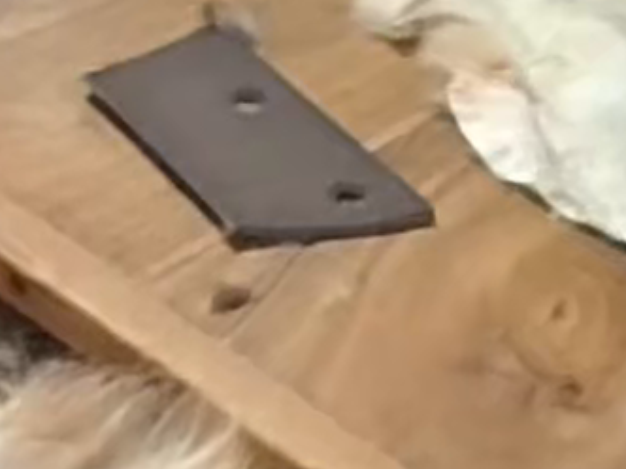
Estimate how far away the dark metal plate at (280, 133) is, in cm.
69.0
